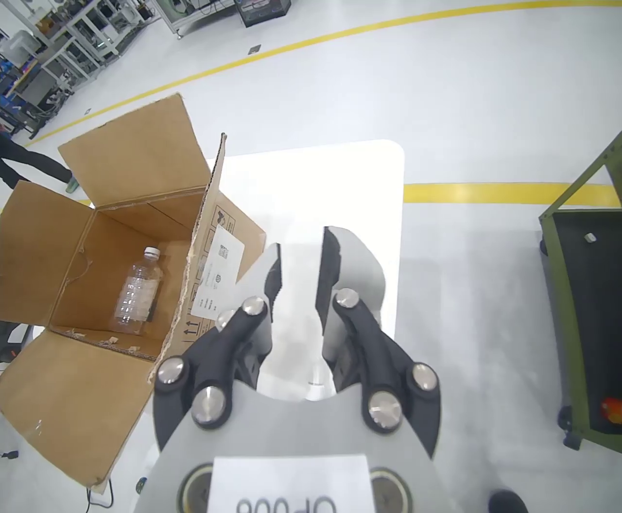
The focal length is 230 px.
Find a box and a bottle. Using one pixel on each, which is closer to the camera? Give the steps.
Box: at (82, 273), depth ≈ 41.5 cm
Bottle: at (137, 292), depth ≈ 46.8 cm
Comparison: 41.5 < 46.8
Closer to the camera: box
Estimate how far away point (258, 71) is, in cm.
186.3
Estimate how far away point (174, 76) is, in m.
2.353
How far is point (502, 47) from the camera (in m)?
1.186
